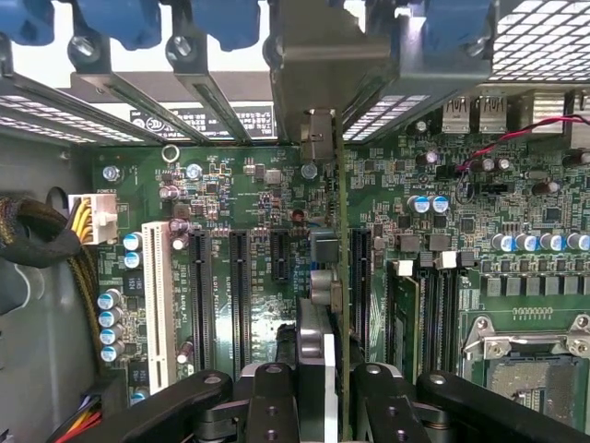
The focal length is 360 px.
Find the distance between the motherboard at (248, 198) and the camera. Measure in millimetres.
186 millimeters
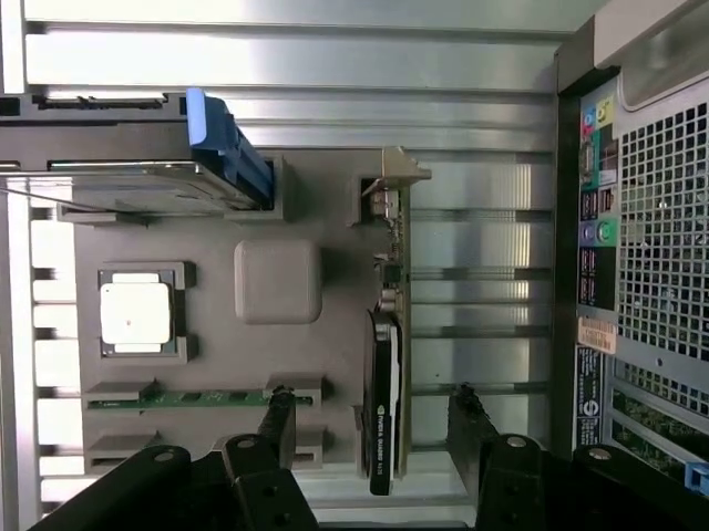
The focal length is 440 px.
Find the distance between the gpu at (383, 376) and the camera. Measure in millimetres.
214 millimeters
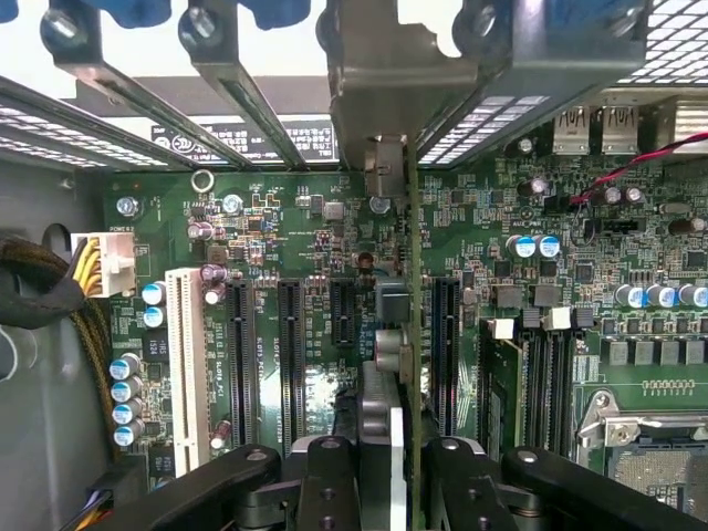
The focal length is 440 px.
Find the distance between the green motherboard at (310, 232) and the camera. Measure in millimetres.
174 millimeters
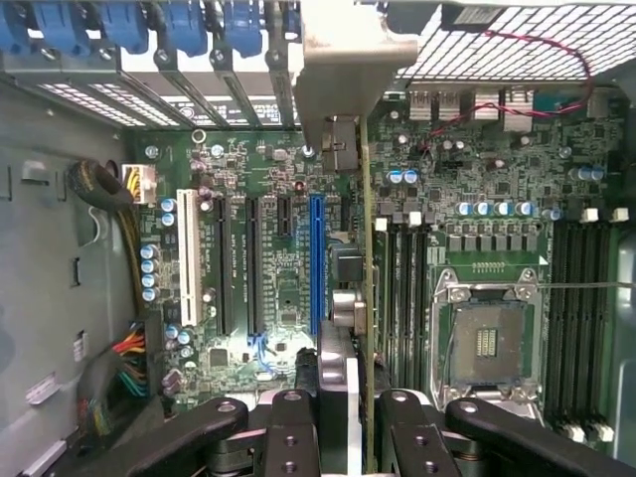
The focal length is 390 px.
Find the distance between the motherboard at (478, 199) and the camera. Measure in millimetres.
258 millimeters
